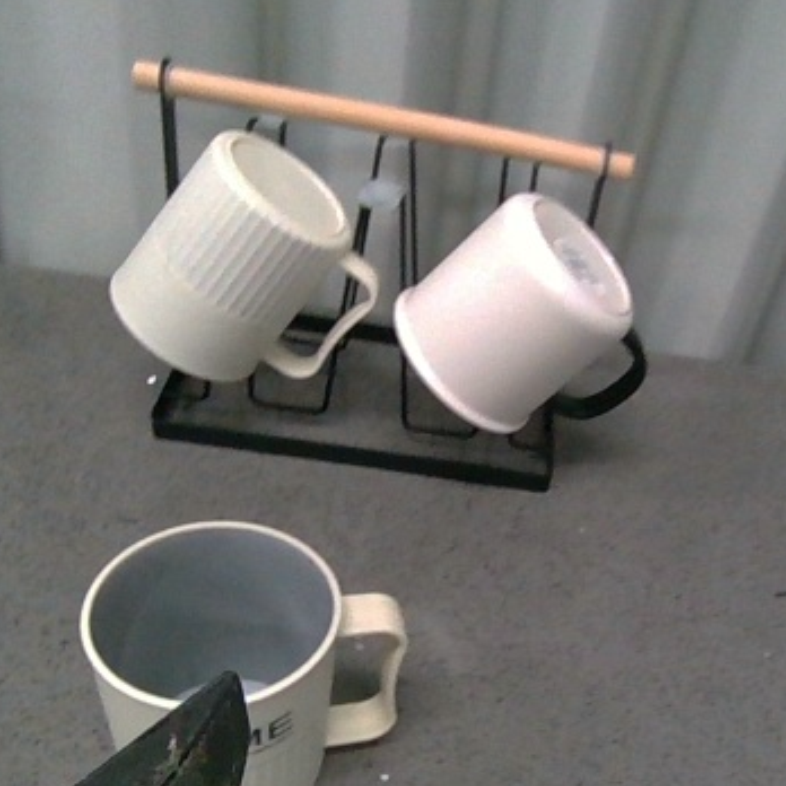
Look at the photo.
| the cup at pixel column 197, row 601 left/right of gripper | Left |
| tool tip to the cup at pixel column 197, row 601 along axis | 20 centimeters |
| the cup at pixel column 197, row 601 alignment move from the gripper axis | 13 centimeters to the left / 14 centimeters down |
